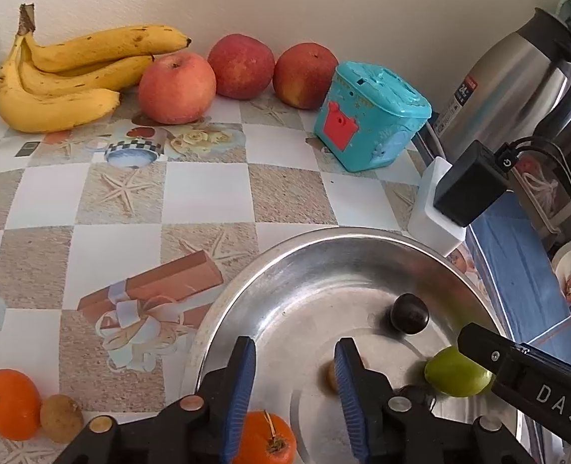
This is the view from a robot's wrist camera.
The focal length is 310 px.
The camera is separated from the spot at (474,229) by 29.9 centimeters.
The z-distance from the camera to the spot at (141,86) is 22.9 centimeters.
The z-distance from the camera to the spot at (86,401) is 12.3 centimeters.
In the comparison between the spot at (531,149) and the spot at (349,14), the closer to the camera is the spot at (531,149).
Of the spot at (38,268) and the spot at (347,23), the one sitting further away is the spot at (347,23).
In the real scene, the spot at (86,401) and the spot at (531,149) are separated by 33.6 centimeters, point to point.
